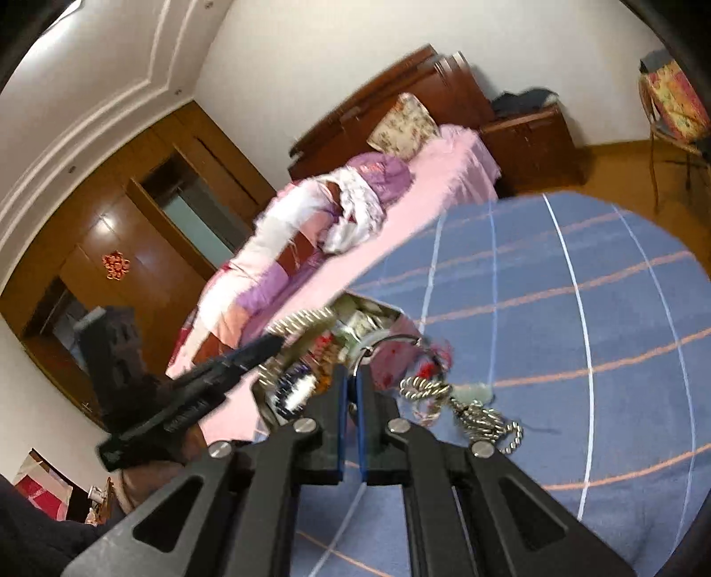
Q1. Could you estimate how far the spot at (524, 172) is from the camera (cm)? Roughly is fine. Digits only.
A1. 117

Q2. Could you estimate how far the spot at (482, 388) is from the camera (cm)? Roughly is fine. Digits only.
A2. 21

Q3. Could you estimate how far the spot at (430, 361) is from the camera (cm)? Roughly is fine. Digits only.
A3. 27

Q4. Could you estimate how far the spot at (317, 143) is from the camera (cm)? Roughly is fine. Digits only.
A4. 211

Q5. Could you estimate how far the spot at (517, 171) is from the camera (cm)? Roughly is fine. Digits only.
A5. 119

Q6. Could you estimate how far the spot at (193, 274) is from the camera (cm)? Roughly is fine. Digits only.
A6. 255

